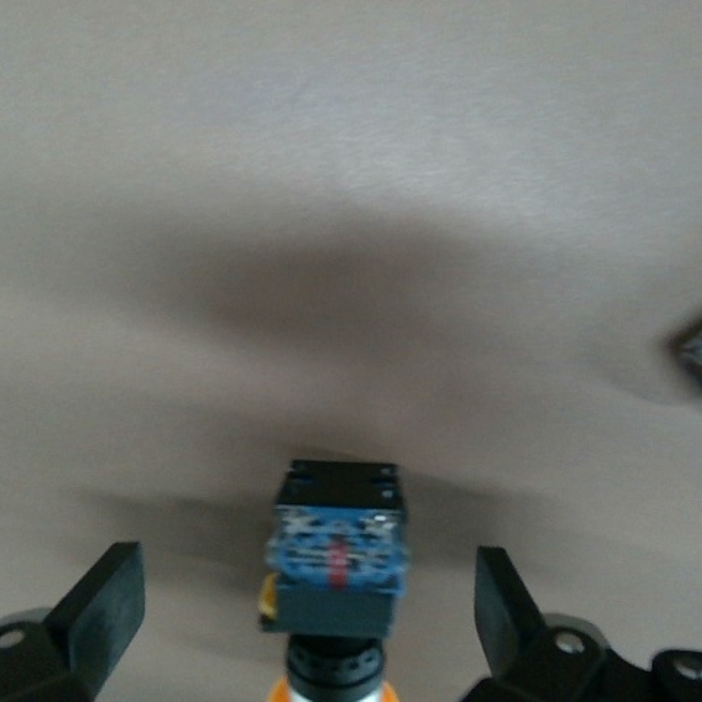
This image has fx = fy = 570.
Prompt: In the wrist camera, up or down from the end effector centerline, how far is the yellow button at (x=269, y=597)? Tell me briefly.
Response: Roughly 0.7 centimeters down.

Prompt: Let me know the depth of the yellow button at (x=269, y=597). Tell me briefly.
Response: Close to 15.7 centimeters.

